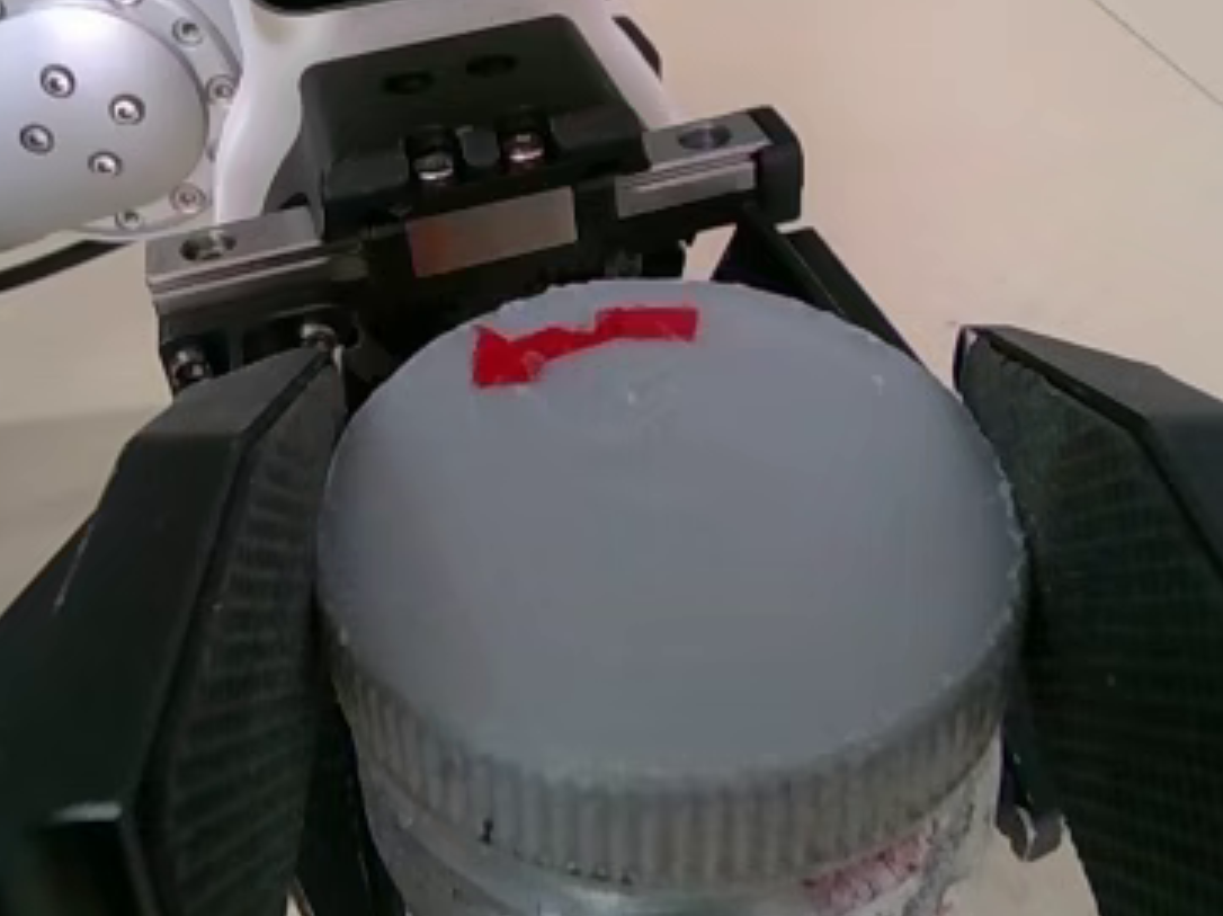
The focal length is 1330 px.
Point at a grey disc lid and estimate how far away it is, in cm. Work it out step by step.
Position in the image: (667, 596)
Edge pixels: (322, 583), (1018, 583)
Size in pixels = 1018 - 322 = 696 px
Physical size ~ 4.4 cm
Depth = focal length * physical size / size in pixels = 1330 * 4.4 / 696 = 8.4 cm
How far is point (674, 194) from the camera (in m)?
0.142
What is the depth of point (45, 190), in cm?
22.2
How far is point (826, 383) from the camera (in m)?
0.096
